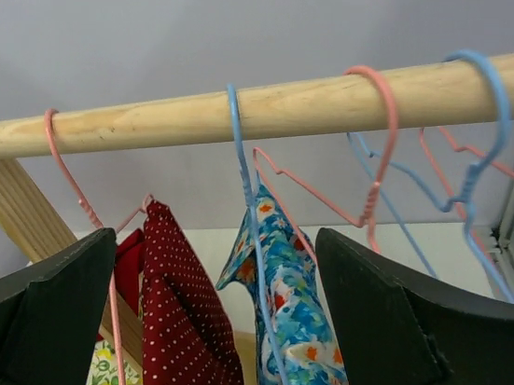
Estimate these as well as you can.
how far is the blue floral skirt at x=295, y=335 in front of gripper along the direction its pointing 3.0cm from the fingertips.
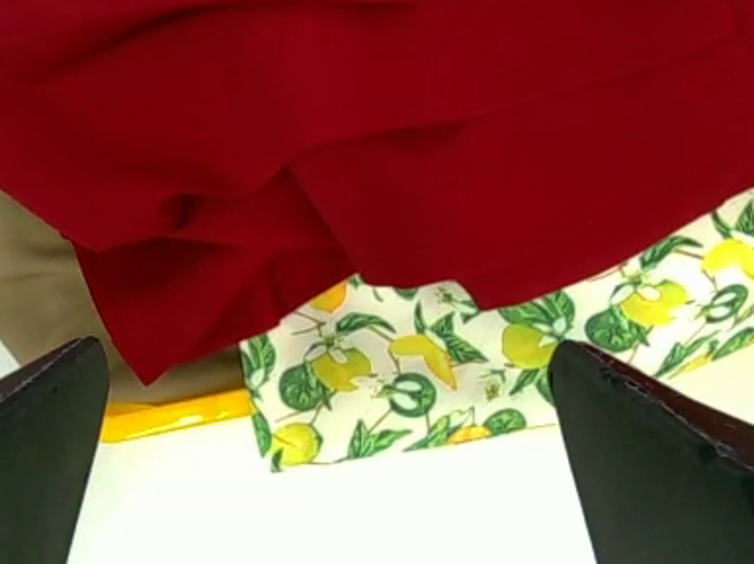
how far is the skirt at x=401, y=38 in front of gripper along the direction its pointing 13.7cm from the fingertips.
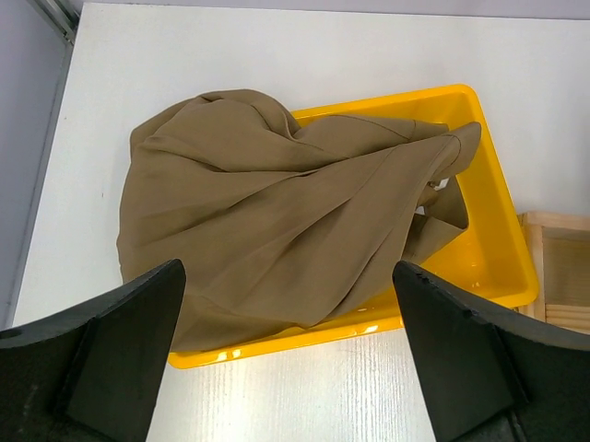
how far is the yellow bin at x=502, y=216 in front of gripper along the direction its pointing 16.9cm from the fingertips.
